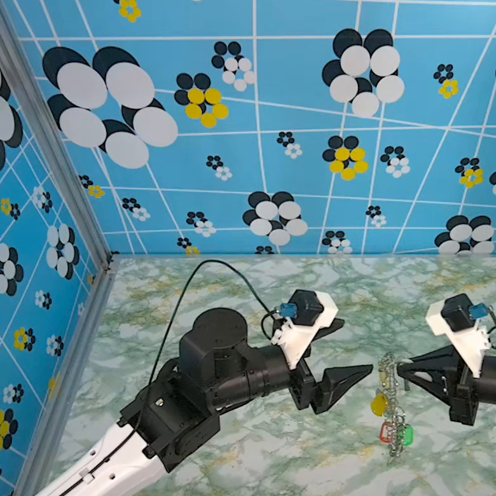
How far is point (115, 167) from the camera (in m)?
1.057
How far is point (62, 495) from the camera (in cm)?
43.5
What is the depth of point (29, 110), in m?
0.922
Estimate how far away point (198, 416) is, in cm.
49.7
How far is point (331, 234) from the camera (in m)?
1.219
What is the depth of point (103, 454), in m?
0.460
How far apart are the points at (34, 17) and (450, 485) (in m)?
1.118
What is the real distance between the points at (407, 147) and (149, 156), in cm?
56.9
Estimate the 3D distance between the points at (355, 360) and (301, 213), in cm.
39.4
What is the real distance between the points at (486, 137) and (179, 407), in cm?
86.5
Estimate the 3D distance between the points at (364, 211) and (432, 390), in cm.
66.1
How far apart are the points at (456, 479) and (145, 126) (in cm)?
93.5
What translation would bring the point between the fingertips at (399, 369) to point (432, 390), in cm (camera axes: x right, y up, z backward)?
3.7, -2.4, 2.4
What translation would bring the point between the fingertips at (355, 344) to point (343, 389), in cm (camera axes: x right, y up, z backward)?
-1.9, -5.1, 3.5
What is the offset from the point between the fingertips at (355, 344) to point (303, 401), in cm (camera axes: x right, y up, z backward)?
-6.9, -6.2, 5.5
